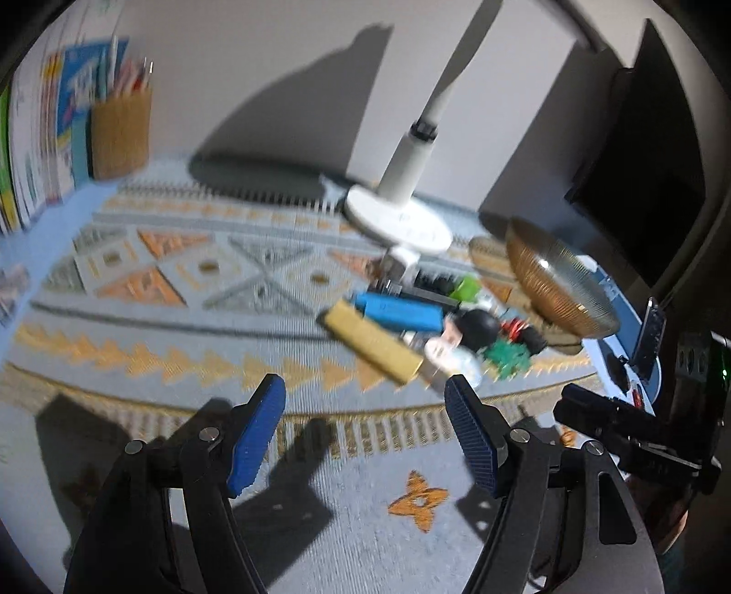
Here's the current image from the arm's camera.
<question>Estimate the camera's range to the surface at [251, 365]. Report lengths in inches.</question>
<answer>About 6.6 inches</answer>
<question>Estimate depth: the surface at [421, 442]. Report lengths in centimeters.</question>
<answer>About 17.1 centimeters</answer>
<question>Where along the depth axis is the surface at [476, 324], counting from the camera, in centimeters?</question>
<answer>About 24.0 centimeters</answer>
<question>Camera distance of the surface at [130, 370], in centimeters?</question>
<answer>About 12.8 centimeters</answer>
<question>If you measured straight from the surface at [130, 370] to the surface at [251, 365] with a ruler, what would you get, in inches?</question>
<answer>About 3.3 inches</answer>
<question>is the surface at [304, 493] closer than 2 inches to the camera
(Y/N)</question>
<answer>N</answer>
